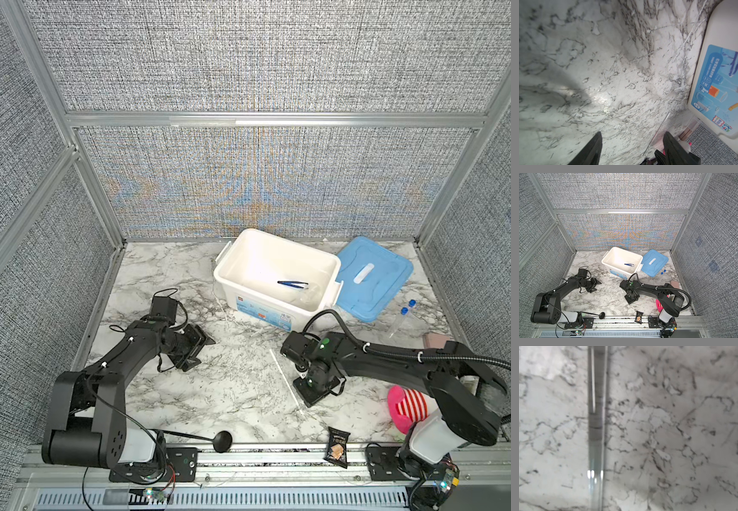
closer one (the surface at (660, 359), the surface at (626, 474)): The surface at (660, 359)
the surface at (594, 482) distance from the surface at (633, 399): 45 millimeters
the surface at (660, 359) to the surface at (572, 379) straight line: 35 millimeters
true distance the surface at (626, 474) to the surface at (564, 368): 50 millimeters
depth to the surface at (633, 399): 86 millimeters
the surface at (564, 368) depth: 87 millimeters
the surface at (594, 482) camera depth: 109 millimeters
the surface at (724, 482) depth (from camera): 94 millimeters
